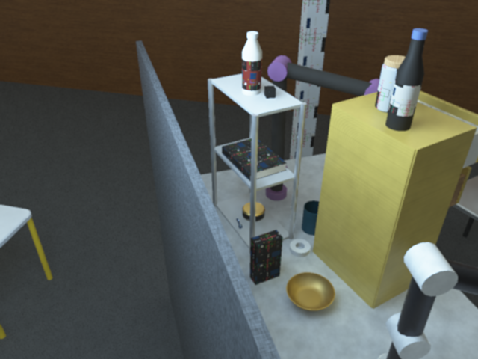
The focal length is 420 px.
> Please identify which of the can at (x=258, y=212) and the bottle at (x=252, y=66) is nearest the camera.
bottle
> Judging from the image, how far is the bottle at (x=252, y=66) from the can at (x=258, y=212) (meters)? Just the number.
0.57
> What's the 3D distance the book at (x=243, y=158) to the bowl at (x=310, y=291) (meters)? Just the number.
0.47
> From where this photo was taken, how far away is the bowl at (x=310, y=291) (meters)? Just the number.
1.31
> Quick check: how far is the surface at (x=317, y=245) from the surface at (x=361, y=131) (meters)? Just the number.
0.48
